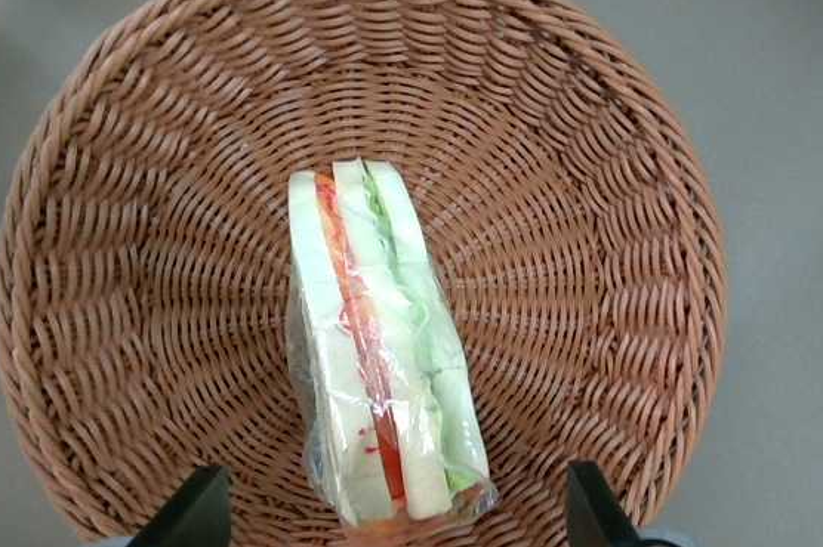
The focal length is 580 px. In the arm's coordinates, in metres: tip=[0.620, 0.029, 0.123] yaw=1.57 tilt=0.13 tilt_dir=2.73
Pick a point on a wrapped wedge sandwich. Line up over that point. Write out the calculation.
Wrapped wedge sandwich: pixel (381, 349)
Where the gripper would land: (394, 429)
Offset right in the picture ≈ -0.005 m
Offset up in the picture ≈ 0.022 m
Picture right, in the arm's axes = (cos(yaw), sin(yaw)) = (cos(1.57), sin(1.57)) = (0.001, 1.000)
Picture up, in the arm's axes = (-sin(yaw), cos(yaw)) = (-1.000, 0.001)
Move = offset right × picture right + offset up × picture up = -0.005 × (0.001, 1.000) + 0.022 × (-1.000, 0.001) = (-0.022, -0.005) m
Goal = tip + move = (0.620, 0.029) + (-0.022, -0.005) = (0.598, 0.024) m
Length of the move = √((-0.022)² + (-0.005)²) = 0.023 m
Lined up to begin with (within 0.02 m)? 0.023 ≥ 0.02, so no
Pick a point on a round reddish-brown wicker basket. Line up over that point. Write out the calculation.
Round reddish-brown wicker basket: pixel (123, 195)
Where the gripper would land: (394, 429)
Offset right in the picture ≈ -0.121 m
Offset up in the picture ≈ 0.078 m
Picture right, in the arm's axes = (cos(yaw), sin(yaw)) = (cos(1.57), sin(1.57)) = (0.001, 1.000)
Picture up, in the arm's axes = (-sin(yaw), cos(yaw)) = (-1.000, 0.001)
Move = offset right × picture right + offset up × picture up = -0.121 × (0.001, 1.000) + 0.078 × (-1.000, 0.001) = (-0.078, -0.121) m
Goal = tip + move = (0.620, 0.029) + (-0.078, -0.121) = (0.542, -0.092) m
Length of the move = √((-0.078)² + (-0.121)²) = 0.144 m
Lined up to begin with (within 0.02 m)? 0.144 ≥ 0.02, so no
